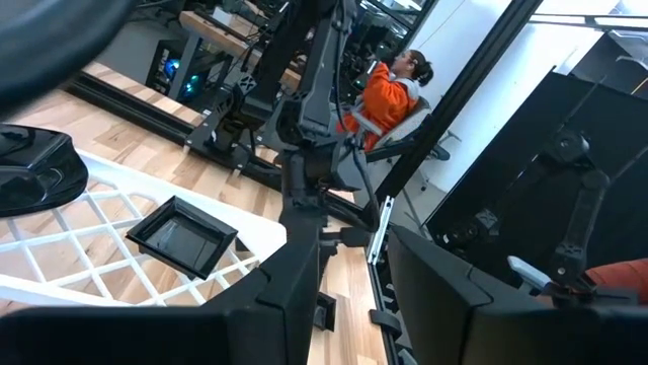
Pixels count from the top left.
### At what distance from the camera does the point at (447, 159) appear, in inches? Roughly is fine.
154 in.

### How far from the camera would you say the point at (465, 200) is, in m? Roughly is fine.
2.86 m.

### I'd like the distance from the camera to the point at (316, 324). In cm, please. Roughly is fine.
46 cm.

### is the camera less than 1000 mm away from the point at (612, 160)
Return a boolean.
False

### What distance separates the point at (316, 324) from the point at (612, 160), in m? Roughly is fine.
2.28 m.

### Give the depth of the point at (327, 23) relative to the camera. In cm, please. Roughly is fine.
43 cm.

